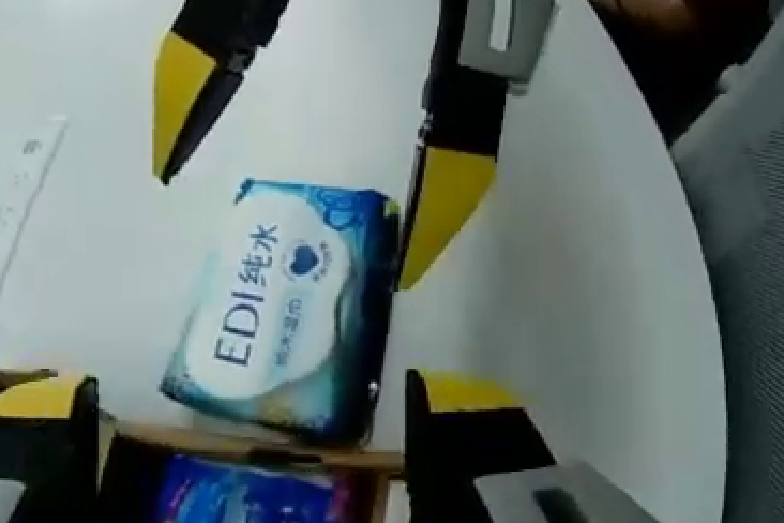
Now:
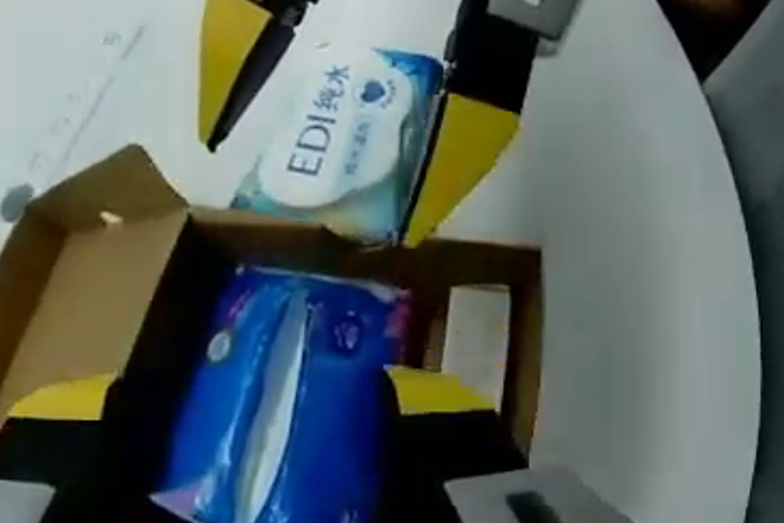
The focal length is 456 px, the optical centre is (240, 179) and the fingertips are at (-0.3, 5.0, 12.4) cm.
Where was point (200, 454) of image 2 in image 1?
out of view
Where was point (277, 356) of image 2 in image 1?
out of view
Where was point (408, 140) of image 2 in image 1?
[345, 315]
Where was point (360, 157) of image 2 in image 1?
[292, 344]
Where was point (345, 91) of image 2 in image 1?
[274, 259]
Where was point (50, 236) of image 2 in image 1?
out of view
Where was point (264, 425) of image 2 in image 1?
out of view
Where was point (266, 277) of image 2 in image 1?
[204, 470]
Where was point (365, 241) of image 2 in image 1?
[302, 427]
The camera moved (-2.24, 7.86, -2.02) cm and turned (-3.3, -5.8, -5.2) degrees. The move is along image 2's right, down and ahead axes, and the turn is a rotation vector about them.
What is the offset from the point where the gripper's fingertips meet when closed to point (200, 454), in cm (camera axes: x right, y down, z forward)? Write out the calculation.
In image 1: out of view, so can't triangulate
Depth ≈ 17.0 cm
Right of the camera ≈ -1.7 cm
Down from the camera ≈ 11.9 cm
Offset = (right, down, depth) - fingertips = (-1.7, 11.9, 17.0) - (-0.3, 5.0, 12.4) = (-1.4, 6.9, 4.6) cm
Between the fingers? no
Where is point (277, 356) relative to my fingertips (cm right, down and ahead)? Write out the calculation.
In image 1: out of view, so can't triangulate
Depth ≈ 18.1 cm
Right of the camera ≈ 1.5 cm
Down from the camera ≈ 7.5 cm
Offset = (right, down, depth) - fingertips = (1.5, 7.5, 18.1) - (-0.3, 5.0, 12.4) = (1.8, 2.5, 5.7) cm
Between the fingers? no
